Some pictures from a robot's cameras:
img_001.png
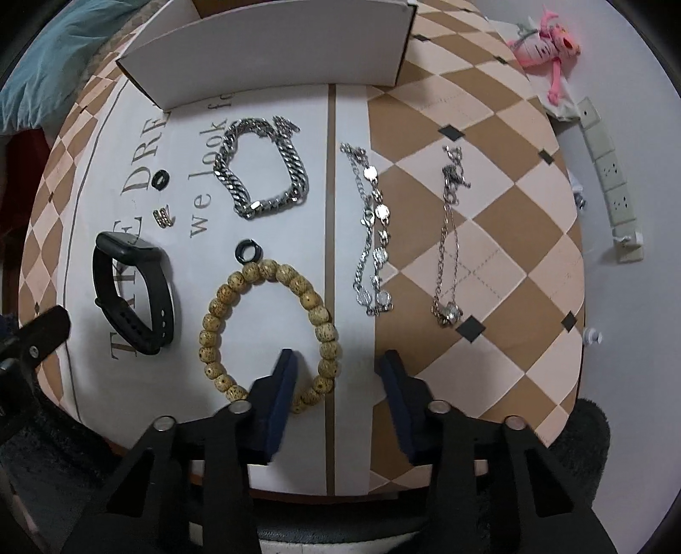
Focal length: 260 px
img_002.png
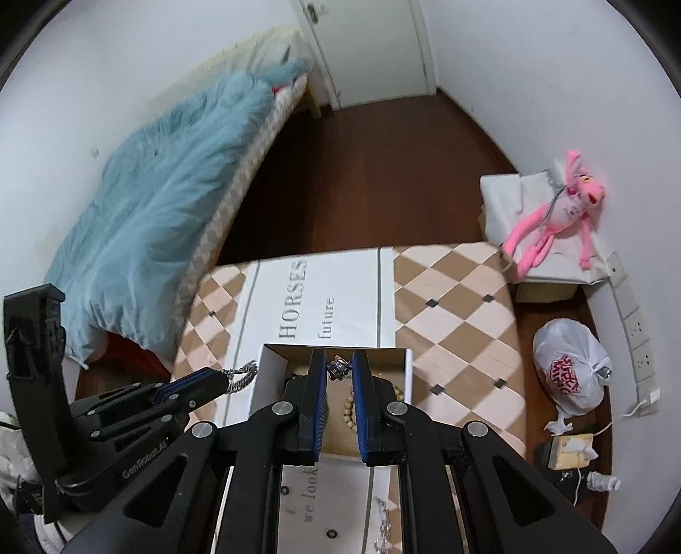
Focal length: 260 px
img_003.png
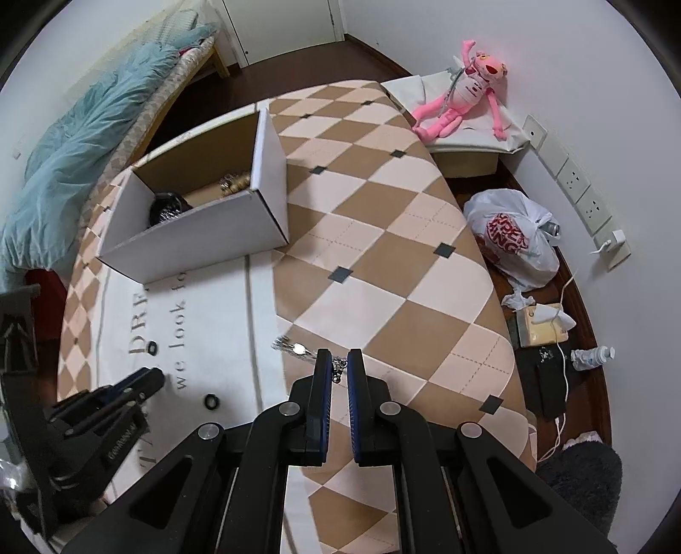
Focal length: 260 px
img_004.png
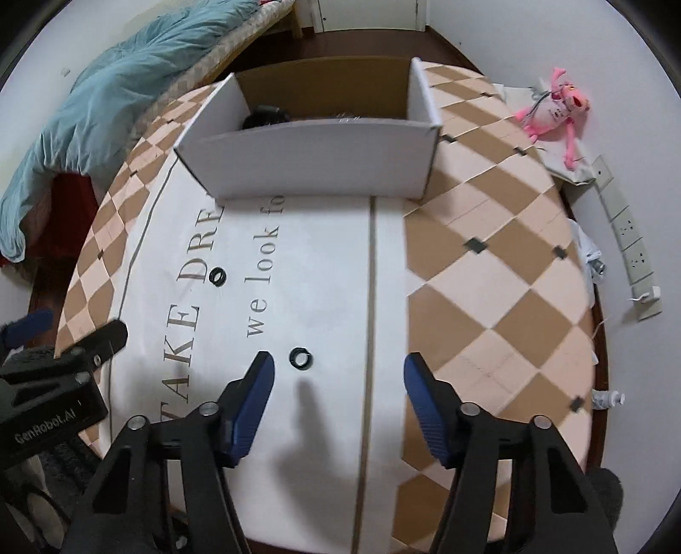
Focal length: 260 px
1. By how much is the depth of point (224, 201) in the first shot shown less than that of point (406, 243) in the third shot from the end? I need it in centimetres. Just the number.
85.1
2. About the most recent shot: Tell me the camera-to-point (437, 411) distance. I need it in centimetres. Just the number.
7.5
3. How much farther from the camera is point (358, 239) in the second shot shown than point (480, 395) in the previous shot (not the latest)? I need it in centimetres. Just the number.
90.0
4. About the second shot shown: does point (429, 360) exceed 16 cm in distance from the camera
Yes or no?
yes
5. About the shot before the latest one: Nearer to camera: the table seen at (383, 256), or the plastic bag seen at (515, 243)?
table
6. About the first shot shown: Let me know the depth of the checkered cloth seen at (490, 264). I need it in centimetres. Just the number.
12.6
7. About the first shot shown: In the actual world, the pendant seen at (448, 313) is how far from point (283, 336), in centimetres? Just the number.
8.2
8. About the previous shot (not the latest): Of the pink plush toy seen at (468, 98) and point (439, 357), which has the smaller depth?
point (439, 357)
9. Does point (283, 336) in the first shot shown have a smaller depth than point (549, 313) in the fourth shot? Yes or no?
yes
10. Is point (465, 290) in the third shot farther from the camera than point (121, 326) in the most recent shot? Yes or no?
yes
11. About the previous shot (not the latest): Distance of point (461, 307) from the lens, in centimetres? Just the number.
17.6
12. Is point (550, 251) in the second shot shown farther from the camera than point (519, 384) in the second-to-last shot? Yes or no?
yes
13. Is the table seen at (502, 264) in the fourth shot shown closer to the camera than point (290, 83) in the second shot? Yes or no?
yes
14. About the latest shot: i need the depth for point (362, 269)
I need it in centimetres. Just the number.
17.2
